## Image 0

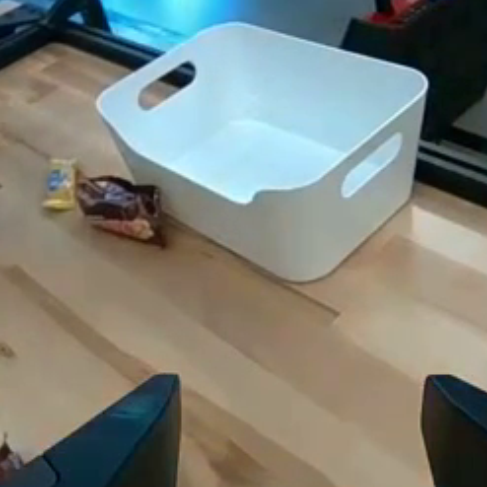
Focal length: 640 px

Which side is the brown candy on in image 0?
Left.
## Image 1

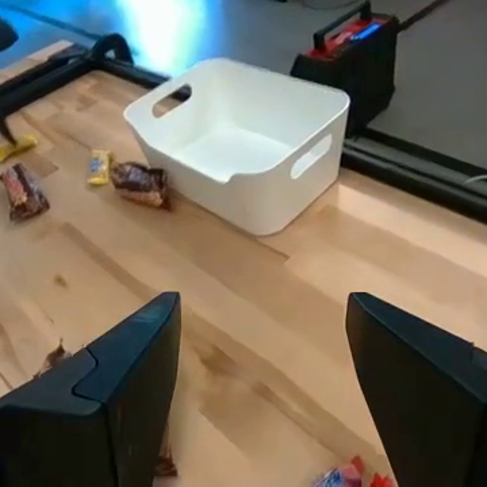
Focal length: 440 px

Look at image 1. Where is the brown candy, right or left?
Left.
